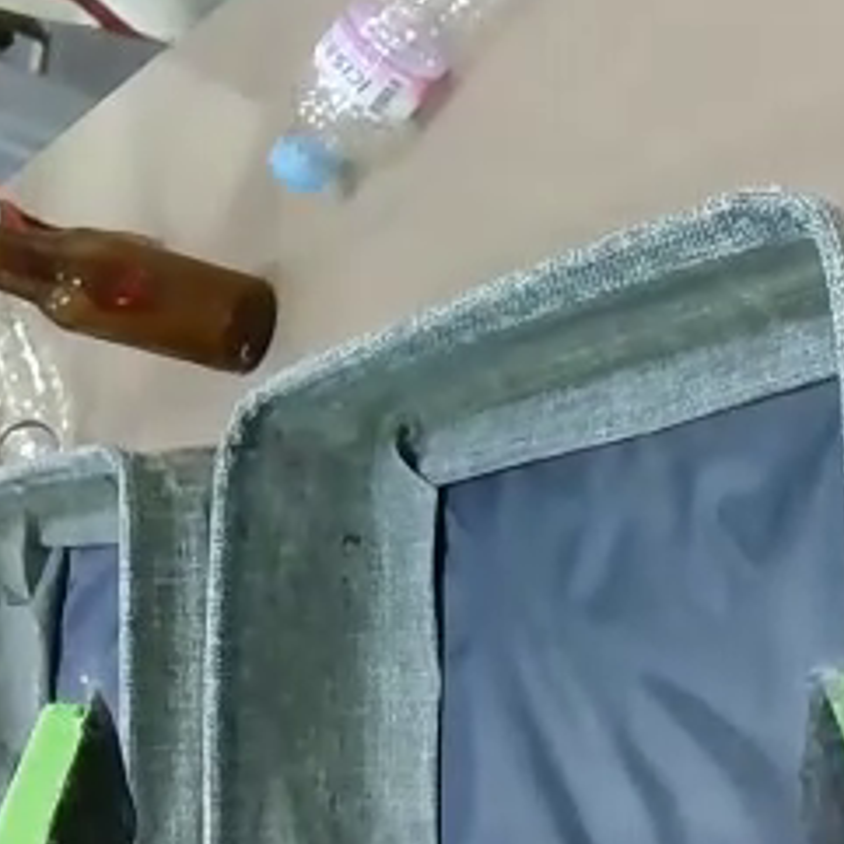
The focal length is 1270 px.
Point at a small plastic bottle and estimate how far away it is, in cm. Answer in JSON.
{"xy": [383, 61], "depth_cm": 56.2}
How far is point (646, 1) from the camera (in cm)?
49.4
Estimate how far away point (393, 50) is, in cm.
56.1
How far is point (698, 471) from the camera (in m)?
0.42
